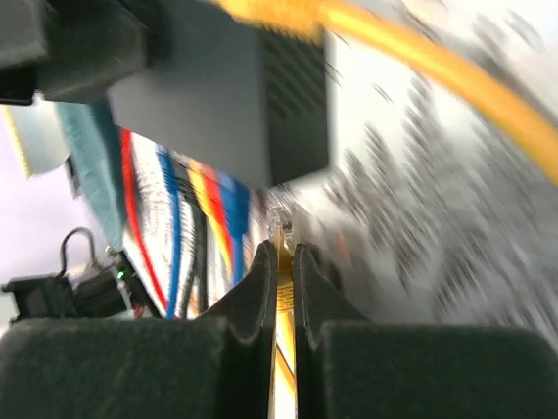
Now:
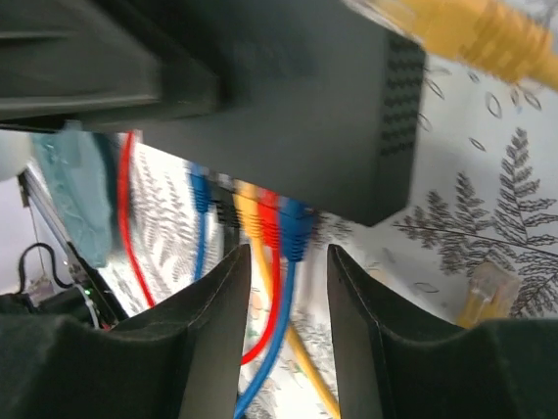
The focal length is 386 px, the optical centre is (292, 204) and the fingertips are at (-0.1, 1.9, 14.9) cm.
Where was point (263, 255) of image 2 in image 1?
[217, 229]
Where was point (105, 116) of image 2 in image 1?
[57, 83]
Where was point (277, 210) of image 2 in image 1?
[219, 185]
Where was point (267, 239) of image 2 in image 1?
[215, 213]
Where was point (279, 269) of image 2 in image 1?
[231, 240]
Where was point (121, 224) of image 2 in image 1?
[128, 207]
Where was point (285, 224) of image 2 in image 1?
[225, 198]
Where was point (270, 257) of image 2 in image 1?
[221, 232]
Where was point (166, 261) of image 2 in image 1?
[168, 243]
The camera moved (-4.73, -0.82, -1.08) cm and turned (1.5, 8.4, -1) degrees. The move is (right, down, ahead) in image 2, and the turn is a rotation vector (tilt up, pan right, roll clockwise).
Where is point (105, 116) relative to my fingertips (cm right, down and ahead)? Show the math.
Match in image 1: (57, 83)
Lens distortion: small
Corrected for the turn = (57, 83) rotated by (-1.5, -8.4, 1) degrees = (-24, 76)
Parallax in x = -24 − 105 = -129 px
Pixels from centre = -24 − 292 = -316 px
Depth = (focal length × move right − pixels from centre × move ahead) / parallax = (386 × (-4.73) − (-316) × (-1.08)) / (-129) = (-1825.78 − 341.28) / (-129) = -2167.06 / (-129) = 16.8 cm
Right of the camera = (x − centre x) × depth / focal length = (105 − 292) × 16.8 / 386 = -8.1 cm
Down from the camera = (y − centre y) × depth / focal length = (116 − 204) × 16.8 / 386 = -3.8 cm
Offset = (right, down, depth) − fingertips = (-8.1, -3.8, 16.8) − (-0.1, 1.9, 14.9) = (-8.0, -5.7, 1.9) cm
Between the fingers? no
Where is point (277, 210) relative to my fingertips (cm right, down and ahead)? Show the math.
Match in image 1: (219, 185)
Lens distortion: small
Corrected for the turn = (219, 185) rotated by (-1.5, -8.4, 1) degrees = (159, 193)
Parallax in x = 159 − 277 = -118 px
Pixels from centre = 159 − 292 = -133 px
Depth = (focal length × move right − pixels from centre × move ahead) / parallax = (386 × (-4.73) − (-133) × (-1.08)) / (-118) = (-1825.78 − 143.64) / (-118) = -1969.42 / (-118) = 16.7 cm
Right of the camera = (x − centre x) × depth / focal length = (277 − 292) × 16.7 / 386 = -0.6 cm
Down from the camera = (y − centre y) × depth / focal length = (210 − 204) × 16.7 / 386 = 0.3 cm
Offset = (right, down, depth) − fingertips = (-0.6, 0.3, 16.7) − (-0.1, 1.9, 14.9) = (-0.5, -1.6, 1.8) cm
Between the fingers? no
